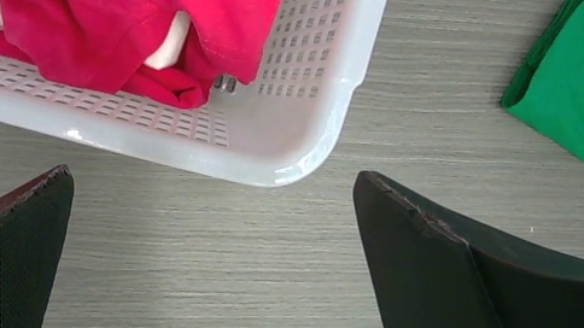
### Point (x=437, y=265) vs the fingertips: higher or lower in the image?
lower

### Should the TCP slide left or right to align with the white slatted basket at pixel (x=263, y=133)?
right

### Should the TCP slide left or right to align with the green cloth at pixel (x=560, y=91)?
right

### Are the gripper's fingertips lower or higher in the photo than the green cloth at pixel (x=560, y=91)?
lower

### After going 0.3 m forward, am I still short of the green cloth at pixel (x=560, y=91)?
no

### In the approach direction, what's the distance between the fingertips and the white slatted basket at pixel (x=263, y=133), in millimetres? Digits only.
78

